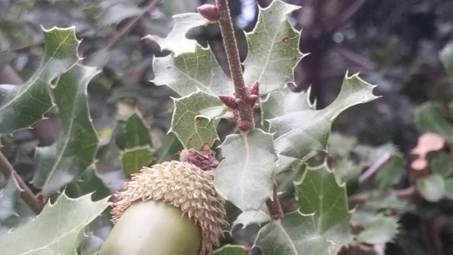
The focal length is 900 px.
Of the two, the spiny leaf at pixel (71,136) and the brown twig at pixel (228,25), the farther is the spiny leaf.
